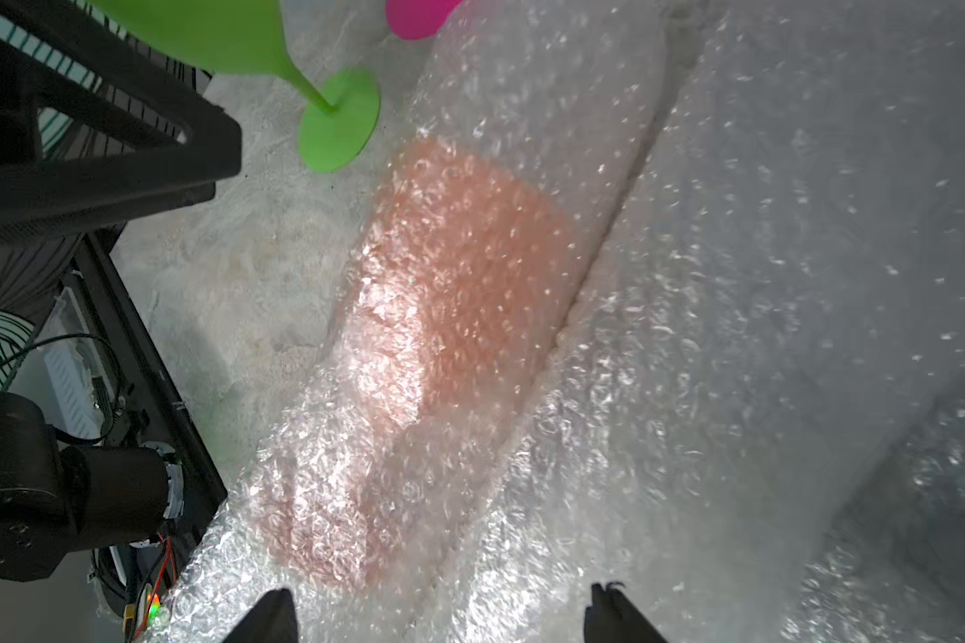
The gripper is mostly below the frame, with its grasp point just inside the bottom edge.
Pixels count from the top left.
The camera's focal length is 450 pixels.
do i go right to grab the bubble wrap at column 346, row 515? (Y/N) N
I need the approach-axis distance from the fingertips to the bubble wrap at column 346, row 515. 3.1 inches
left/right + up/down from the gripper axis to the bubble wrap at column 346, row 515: left 1.4 inches, down 2.0 inches
